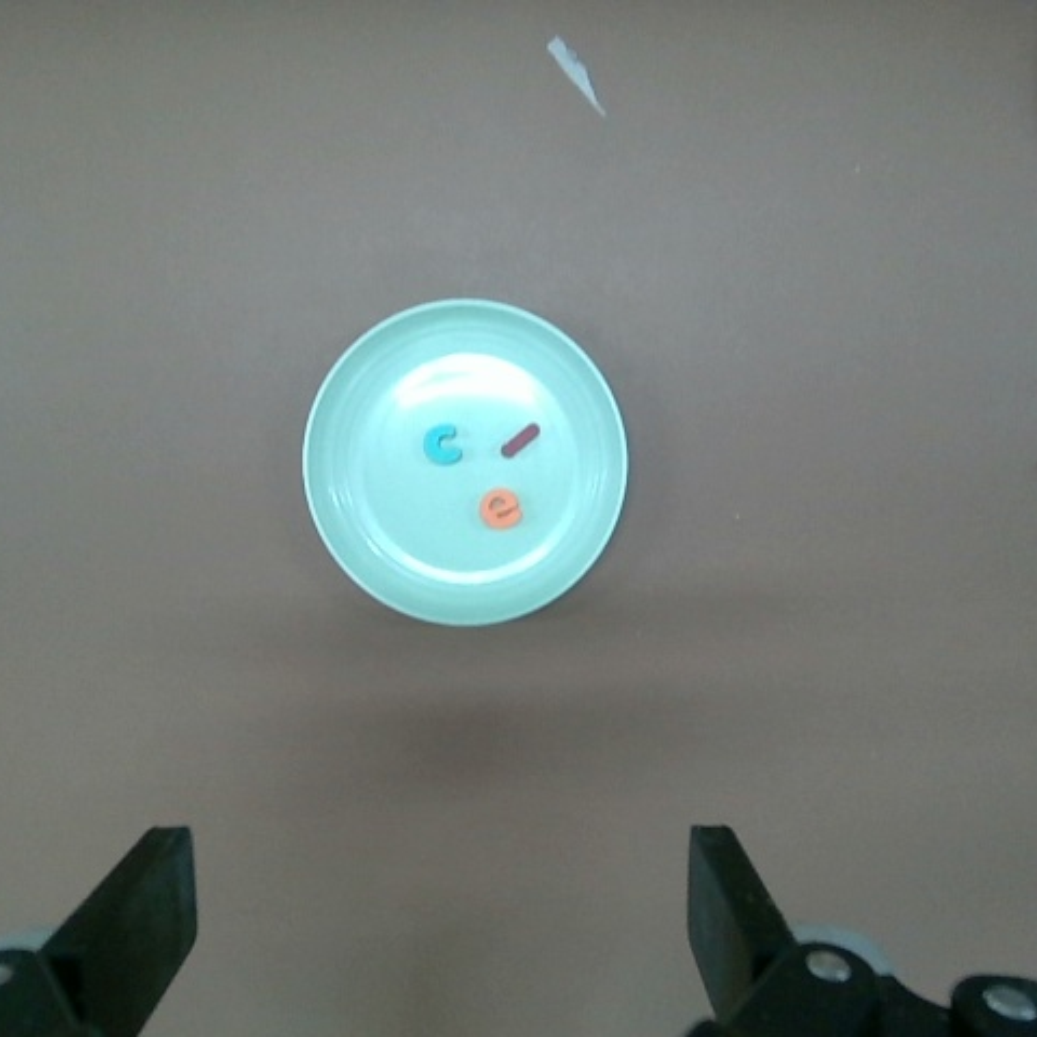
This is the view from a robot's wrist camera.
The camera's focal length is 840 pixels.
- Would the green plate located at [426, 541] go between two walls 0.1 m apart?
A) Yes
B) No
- B) No
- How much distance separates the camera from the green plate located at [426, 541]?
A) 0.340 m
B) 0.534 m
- B) 0.534 m
